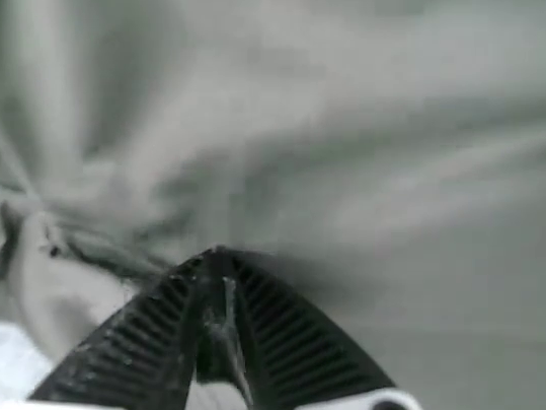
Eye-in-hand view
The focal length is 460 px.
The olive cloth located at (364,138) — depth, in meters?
About 0.108 m

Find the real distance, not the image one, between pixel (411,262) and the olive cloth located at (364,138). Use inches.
About 1.5 in

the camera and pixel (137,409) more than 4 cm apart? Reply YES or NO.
YES

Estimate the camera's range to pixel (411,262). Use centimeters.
About 12.2 cm

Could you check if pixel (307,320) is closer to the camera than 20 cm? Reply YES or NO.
YES

